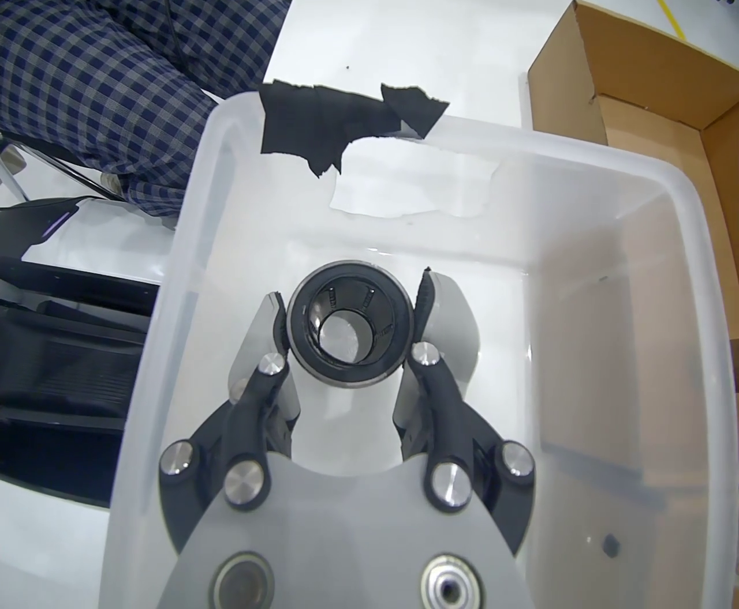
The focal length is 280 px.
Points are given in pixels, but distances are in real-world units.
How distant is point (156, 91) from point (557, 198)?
1.366 ft

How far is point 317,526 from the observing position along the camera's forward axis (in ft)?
0.168

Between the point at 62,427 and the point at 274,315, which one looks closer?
the point at 274,315

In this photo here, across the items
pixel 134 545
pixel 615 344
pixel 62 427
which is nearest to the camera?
pixel 134 545

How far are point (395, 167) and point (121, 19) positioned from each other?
45.7 centimetres

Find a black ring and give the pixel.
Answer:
(348, 329)

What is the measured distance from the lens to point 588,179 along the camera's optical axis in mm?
110

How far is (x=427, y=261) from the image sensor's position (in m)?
0.192

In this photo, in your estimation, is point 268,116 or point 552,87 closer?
point 268,116

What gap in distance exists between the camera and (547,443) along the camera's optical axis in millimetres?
157

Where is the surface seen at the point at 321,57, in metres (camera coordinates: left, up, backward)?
(0.031, 0.214, -0.239)

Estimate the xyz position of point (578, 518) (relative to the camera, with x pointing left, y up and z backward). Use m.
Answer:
(-0.113, -0.113, -0.126)

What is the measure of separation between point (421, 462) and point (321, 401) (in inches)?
4.52

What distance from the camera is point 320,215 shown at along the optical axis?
16.6cm

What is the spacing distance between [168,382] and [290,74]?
0.879 feet

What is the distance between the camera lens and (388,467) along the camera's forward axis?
16.1cm

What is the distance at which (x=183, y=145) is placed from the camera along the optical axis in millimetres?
322

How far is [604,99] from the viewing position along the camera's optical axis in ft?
0.778
